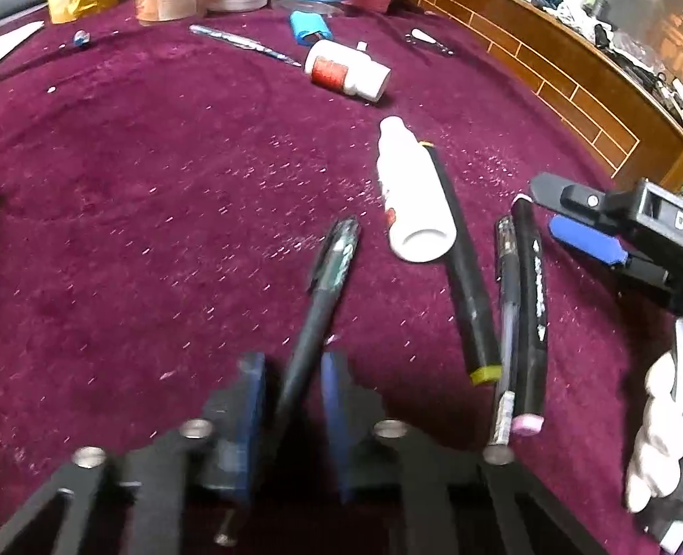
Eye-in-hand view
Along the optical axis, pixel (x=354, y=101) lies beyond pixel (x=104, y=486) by 18.8 cm.
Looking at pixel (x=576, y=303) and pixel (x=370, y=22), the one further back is pixel (x=370, y=22).
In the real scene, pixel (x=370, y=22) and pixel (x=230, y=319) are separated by 40.2 cm, point to point.
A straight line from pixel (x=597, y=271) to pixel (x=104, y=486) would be 28.4 cm long.
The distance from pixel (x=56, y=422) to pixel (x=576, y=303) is 26.6 cm.
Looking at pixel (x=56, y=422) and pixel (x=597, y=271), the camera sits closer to pixel (x=56, y=422).
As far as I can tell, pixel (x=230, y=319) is 13.2 cm from the camera.
